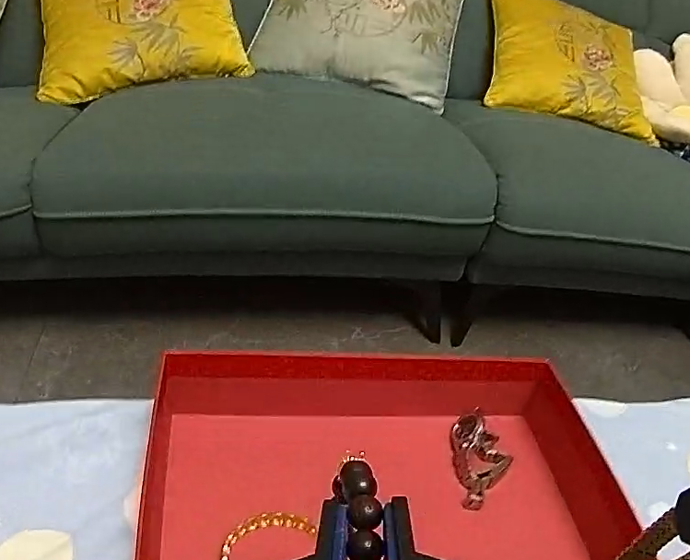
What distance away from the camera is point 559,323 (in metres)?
1.21

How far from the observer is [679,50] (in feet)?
4.35

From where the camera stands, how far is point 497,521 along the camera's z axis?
29.2 centimetres

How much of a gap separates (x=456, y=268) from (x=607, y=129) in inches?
21.77

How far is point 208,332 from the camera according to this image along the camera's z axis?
40.35 inches

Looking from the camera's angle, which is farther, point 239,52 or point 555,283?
point 239,52

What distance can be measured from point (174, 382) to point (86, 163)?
0.57 metres

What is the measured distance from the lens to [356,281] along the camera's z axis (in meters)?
1.24

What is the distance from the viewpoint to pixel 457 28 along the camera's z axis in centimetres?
117.9

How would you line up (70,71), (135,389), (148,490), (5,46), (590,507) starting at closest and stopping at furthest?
(148,490), (590,507), (135,389), (70,71), (5,46)

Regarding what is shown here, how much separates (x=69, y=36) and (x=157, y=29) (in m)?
0.18

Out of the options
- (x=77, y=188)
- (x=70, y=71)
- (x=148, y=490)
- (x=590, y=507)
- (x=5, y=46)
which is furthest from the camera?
(x=5, y=46)

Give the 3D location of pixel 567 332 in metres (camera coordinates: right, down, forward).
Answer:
(0.486, 0.105, 1.181)

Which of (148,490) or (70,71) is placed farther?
(70,71)

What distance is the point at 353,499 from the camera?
0.399 feet

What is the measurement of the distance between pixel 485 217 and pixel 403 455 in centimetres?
61.7

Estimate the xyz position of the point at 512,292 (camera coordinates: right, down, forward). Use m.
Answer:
(0.388, 0.022, 1.291)

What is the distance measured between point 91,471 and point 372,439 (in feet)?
0.55

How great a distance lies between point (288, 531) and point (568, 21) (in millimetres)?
1327

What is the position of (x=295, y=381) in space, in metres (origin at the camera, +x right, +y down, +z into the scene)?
(-0.029, 0.059, 0.329)

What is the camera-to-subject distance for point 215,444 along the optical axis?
313mm

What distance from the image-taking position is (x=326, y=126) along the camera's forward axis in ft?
2.95

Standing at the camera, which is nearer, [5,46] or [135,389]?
[135,389]
